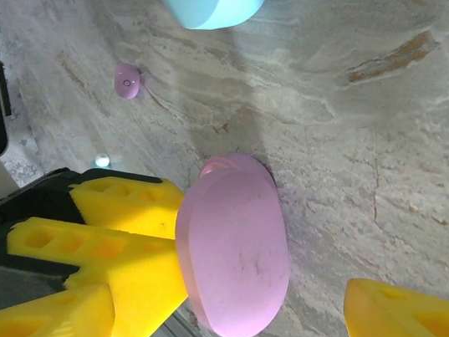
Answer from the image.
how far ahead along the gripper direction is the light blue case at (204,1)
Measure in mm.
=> Estimated 43 mm.
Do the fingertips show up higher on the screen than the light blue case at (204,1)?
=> No.
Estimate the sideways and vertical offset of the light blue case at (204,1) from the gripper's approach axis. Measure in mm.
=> The gripper should go 7 mm to the left and 77 mm up.
